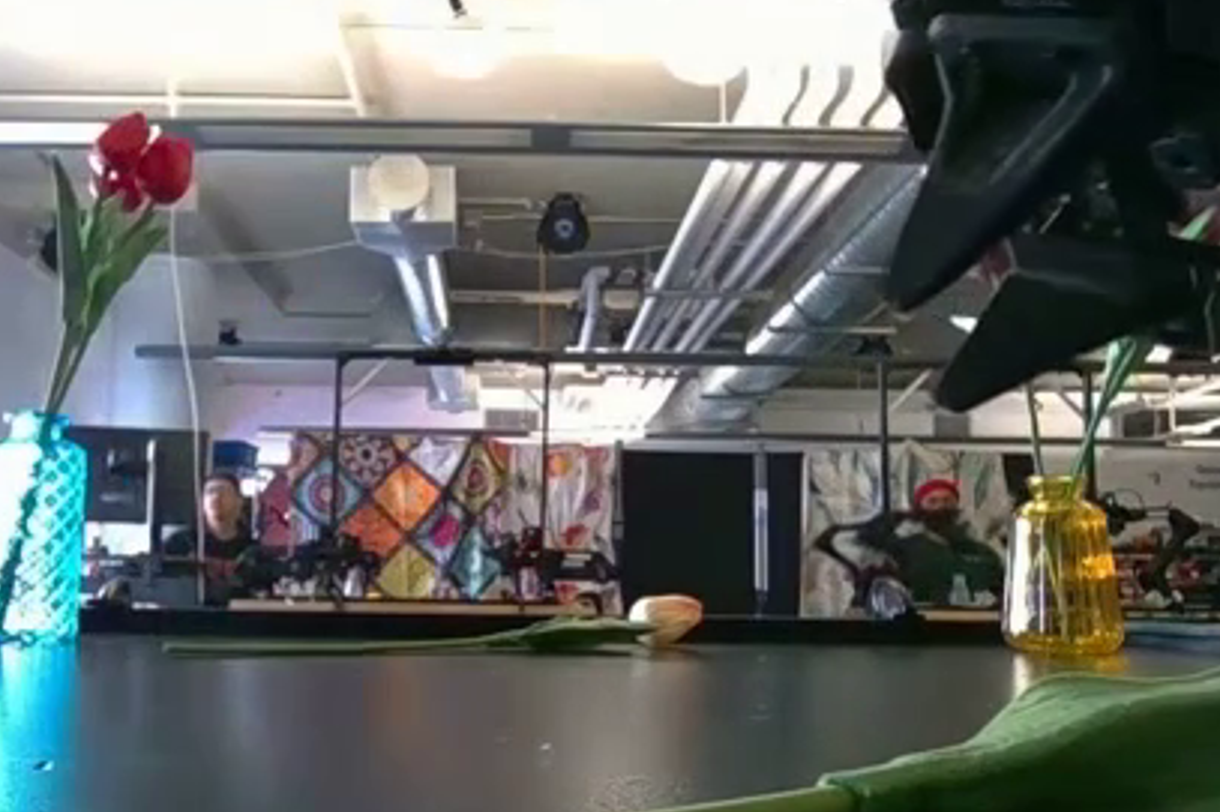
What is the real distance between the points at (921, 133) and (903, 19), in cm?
4.2
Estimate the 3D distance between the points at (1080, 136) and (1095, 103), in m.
0.008
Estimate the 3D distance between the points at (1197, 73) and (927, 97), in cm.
9.0
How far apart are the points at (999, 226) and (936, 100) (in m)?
0.10
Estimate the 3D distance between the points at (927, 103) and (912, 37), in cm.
2.6
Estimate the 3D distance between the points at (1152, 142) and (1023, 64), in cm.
5.3
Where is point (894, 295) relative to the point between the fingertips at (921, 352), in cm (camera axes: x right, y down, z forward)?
-1.5, -1.3, -1.8
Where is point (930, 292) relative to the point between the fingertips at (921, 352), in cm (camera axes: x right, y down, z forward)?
-0.7, -1.3, -2.2
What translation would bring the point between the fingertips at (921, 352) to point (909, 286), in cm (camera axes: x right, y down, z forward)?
-1.2, -1.5, -2.0
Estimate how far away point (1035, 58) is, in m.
0.25
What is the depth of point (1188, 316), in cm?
30.0
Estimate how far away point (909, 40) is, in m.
0.32
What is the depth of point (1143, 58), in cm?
23.4
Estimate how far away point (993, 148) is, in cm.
26.5
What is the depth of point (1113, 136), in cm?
24.7
